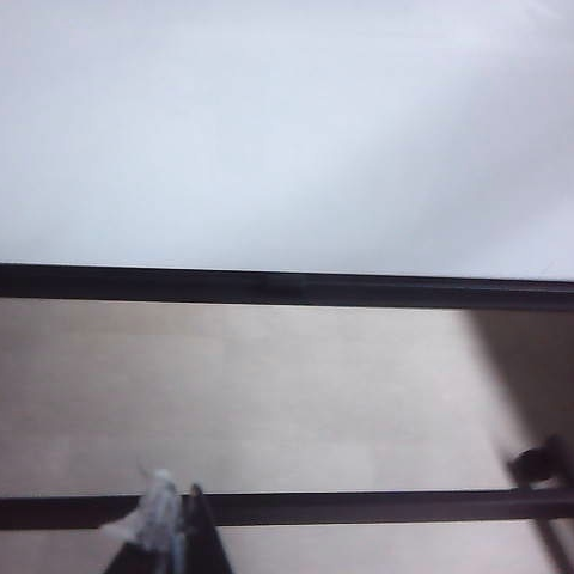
fingertips—the whiteboard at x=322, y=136 distance? Round it.
32cm.
